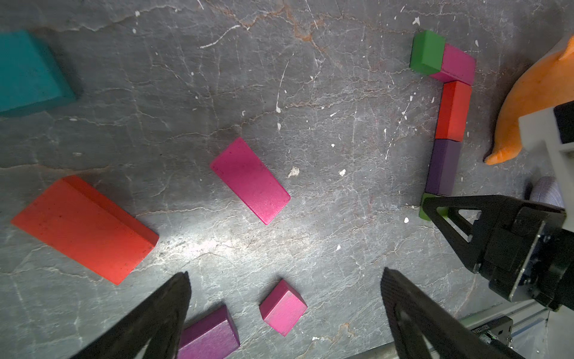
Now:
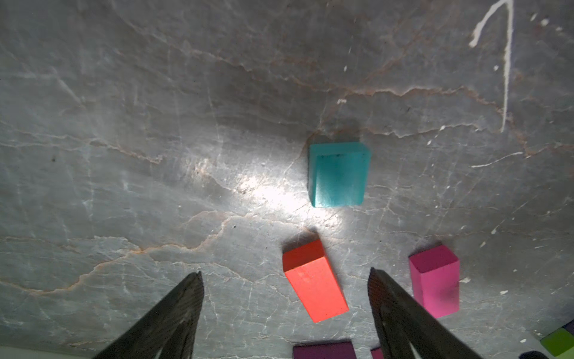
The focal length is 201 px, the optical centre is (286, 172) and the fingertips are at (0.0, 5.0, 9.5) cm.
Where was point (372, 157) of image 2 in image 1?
[75, 57]
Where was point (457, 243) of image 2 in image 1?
[251, 132]
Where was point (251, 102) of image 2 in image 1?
out of view
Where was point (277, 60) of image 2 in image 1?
out of view
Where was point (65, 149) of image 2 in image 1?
out of view
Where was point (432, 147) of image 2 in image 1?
[141, 35]
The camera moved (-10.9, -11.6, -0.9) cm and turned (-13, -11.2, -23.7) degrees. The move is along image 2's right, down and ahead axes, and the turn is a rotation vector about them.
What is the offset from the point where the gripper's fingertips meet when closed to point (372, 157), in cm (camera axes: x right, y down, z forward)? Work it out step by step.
Same point in image 1: (75, 57)
Lens distortion: small
Without the rotation = (75, 57) rotated by (13, 11.2, 23.7) degrees = (182, -64)
Disparity in y = -64 - 157 = -221 px
Pixels from centre = -64 - 172 = -236 px
Depth = (focal length · move down - pixels from centre · move ahead) / disparity = (201 · (-11.6) - (-236) · (-0.9)) / (-221) = (-2331.6 - 212.4) / (-221) = -2544 / (-221) = 11.5 cm
Right of the camera = (x - centre x) · depth / focal length = (372 - 286) · 11.5 / 201 = 4.9 cm
Down from the camera = (y - centre y) · depth / focal length = (157 - 172) · 11.5 / 201 = -0.9 cm
Offset = (right, down, depth) - fingertips = (4.9, -0.9, 11.5) - (0.0, 5.0, 9.5) = (4.9, -5.9, 2.0) cm
Between the fingers? no
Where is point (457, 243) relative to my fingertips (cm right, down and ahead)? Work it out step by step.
Same point in image 1: (251, 132)
Lens distortion: small
Without the rotation = (251, 132) rotated by (13, 11.2, 23.7) degrees = (319, 80)
Disparity in y = 80 - 243 = -163 px
Pixels from centre = 80 - 172 = -92 px
Depth = (focal length · move down - pixels from centre · move ahead) / disparity = (201 · (-11.6) - (-92) · (-0.9)) / (-163) = (-2331.6 - 82.8) / (-163) = -2414.4 / (-163) = 14.8 cm
Right of the camera ≈ 12.6 cm
Down from the camera ≈ 4.9 cm
Offset = (right, down, depth) - fingertips = (12.6, 4.9, 14.8) - (0.0, 5.0, 9.5) = (12.6, -0.1, 5.3) cm
Between the fingers? no
